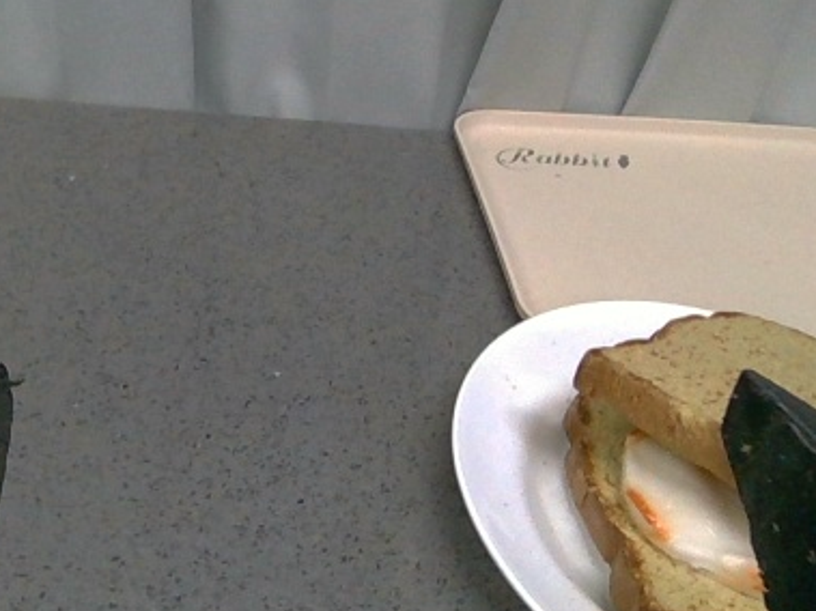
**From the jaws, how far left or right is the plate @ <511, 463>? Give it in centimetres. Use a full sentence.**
Seen from the wrist camera, the plate @ <511, 463> is offset from the fingertips by 8.7 cm to the right.

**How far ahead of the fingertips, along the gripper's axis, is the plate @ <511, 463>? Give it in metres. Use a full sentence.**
Counting only the direction the gripper points, the plate @ <511, 463> is ahead of the jaw tips by 0.186 m.

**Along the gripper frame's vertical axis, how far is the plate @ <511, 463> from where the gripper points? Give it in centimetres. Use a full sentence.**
The TCP, moving up or down in the end effector's frame to center on the plate @ <511, 463>, needs to go 19.7 cm down.

